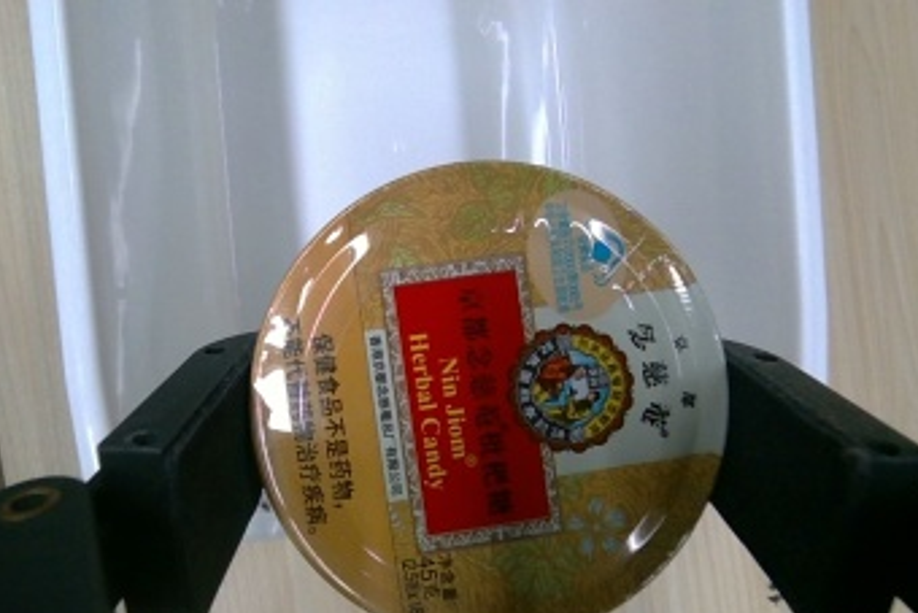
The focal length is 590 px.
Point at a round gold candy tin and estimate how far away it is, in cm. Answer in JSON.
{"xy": [490, 382], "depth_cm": 8.1}
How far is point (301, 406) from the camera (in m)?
0.08
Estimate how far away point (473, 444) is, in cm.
8.1
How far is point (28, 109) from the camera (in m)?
0.24
